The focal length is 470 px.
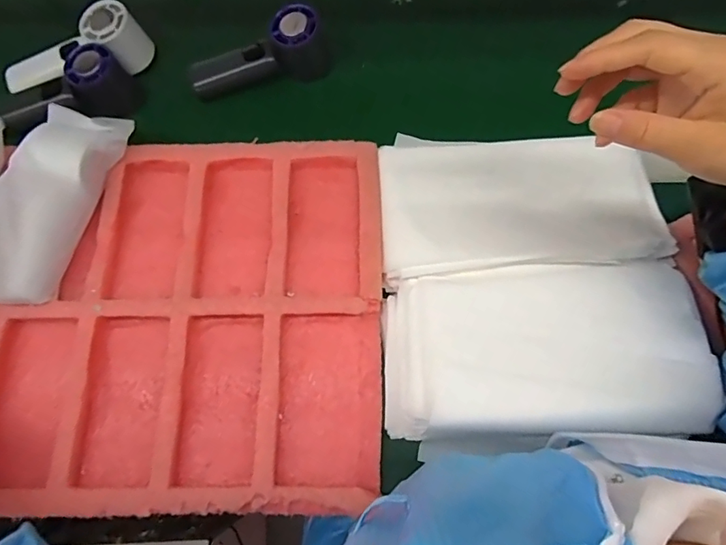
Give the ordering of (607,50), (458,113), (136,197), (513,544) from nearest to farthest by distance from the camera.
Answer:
(513,544) → (607,50) → (136,197) → (458,113)

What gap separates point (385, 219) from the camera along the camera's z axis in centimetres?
43.8

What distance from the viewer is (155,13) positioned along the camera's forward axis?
1.843 feet

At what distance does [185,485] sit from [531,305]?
12.62 inches

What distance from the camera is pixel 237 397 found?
41.0cm

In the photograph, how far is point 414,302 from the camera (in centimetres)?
41.4

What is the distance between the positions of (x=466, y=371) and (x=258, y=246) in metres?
0.221

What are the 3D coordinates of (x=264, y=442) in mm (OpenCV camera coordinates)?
(-80, 137, 382)

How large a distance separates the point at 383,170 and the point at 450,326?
156mm

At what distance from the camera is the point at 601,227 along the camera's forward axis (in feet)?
1.390

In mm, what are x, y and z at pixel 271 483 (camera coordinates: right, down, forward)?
(-72, 165, 372)

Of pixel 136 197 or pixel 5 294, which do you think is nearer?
pixel 5 294

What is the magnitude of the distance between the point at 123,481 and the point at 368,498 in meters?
0.198

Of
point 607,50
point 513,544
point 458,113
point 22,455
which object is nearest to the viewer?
point 513,544

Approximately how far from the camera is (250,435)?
40.0cm

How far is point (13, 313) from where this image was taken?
412mm

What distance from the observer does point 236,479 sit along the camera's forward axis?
385mm

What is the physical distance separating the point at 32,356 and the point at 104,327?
6.5 cm

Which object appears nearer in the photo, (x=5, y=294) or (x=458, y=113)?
(x=5, y=294)

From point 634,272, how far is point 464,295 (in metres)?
0.149

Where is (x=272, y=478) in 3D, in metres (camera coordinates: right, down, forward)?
(-0.071, 0.162, 0.374)

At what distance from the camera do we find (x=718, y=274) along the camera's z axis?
0.358 meters
